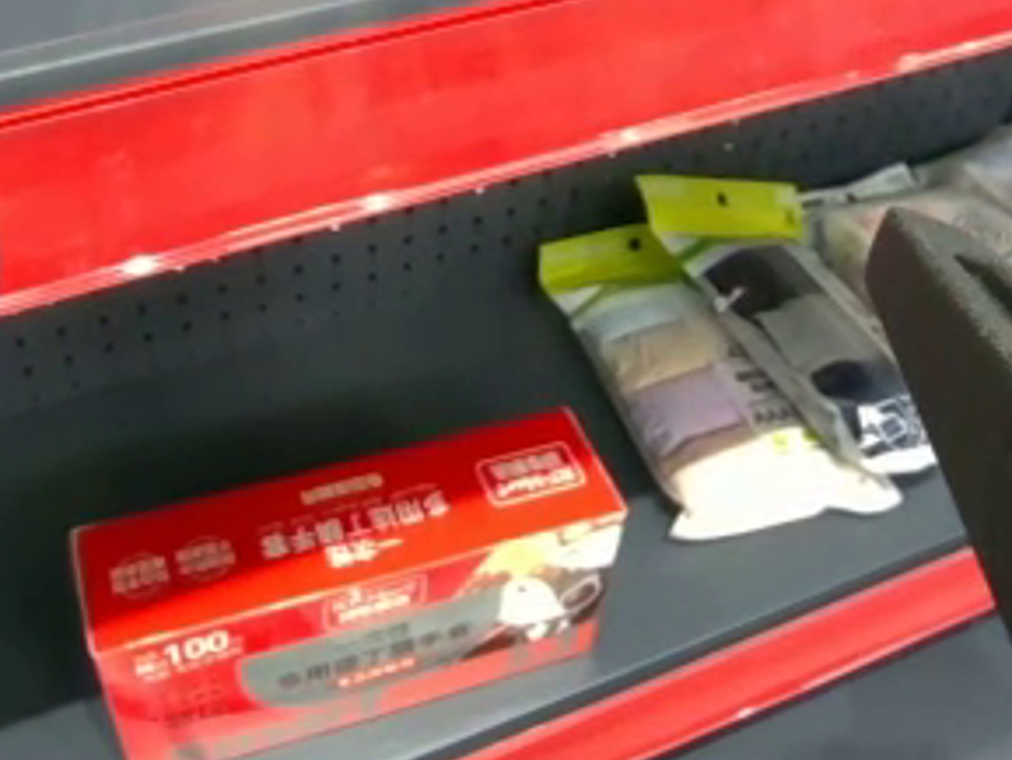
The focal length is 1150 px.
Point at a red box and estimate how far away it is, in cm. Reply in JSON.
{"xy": [351, 586], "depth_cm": 49.6}
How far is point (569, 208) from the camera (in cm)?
80.6
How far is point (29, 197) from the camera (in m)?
0.239
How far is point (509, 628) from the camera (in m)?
0.555
